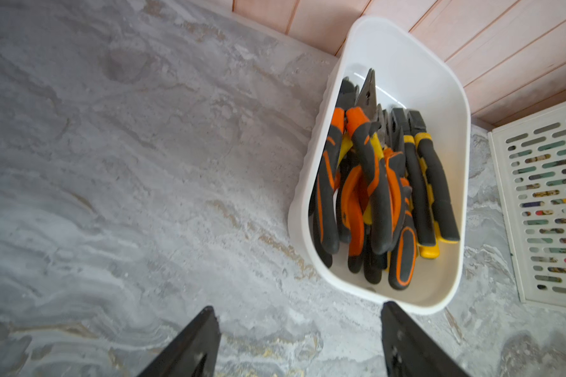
To point right at the pliers at <380, 181>, the image-frame shift for the gripper is up.
To point right at the storage box at <302, 207>, the image-frame shift for the gripper is up.
The depth of the pliers at <380, 181> is 16.8 cm.
The forward offset of the storage box at <302, 207> from the gripper's fingertips along the approach axis is 6.3 cm.
Relative to the end effector, the pliers at <380, 181> falls on the right.
